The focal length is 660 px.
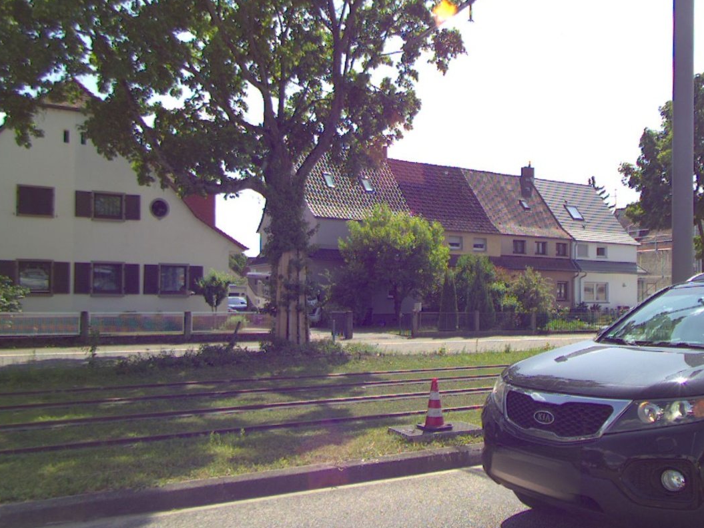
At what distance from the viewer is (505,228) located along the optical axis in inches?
1656

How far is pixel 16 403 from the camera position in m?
9.19

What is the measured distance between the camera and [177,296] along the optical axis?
93.4 ft

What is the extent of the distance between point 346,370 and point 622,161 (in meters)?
17.2

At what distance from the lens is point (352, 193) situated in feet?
127

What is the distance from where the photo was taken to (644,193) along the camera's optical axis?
77.5 feet

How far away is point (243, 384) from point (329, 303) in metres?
21.7

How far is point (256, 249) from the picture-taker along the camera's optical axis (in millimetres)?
16727

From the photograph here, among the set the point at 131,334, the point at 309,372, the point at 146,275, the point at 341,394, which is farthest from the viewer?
the point at 146,275

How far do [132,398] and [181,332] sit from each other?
43.3ft

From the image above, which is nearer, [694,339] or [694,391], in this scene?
[694,391]

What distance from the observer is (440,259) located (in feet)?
108

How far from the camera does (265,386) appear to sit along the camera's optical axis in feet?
34.8

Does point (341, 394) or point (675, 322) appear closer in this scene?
point (675, 322)

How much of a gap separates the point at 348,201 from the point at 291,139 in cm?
1822

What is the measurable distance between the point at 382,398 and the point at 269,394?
6.07ft

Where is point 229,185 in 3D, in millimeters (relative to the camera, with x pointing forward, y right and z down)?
(15388, -2808, -1714)

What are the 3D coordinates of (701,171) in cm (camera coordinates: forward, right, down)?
(2562, 1398, -358)

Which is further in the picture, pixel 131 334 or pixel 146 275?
pixel 146 275

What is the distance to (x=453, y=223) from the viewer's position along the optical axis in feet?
133

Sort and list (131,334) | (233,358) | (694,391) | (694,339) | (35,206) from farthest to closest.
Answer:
(35,206), (131,334), (233,358), (694,339), (694,391)

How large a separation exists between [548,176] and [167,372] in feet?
140

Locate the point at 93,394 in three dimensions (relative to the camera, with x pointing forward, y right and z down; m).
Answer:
(10.06, -3.86, 1.88)
